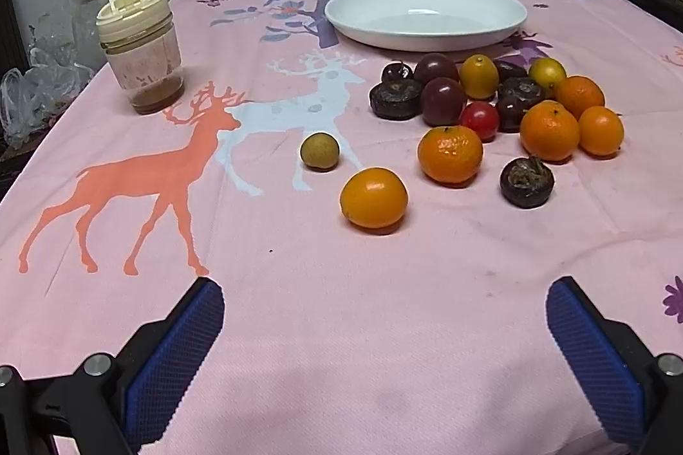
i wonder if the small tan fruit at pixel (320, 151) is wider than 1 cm Yes.
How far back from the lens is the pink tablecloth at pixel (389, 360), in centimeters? 16.4 cm.
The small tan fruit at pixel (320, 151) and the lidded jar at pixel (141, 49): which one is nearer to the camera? The small tan fruit.
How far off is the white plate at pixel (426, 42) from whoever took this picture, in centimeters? 38.6 cm.
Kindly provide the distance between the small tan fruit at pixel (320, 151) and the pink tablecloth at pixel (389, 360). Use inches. 6.1 in.
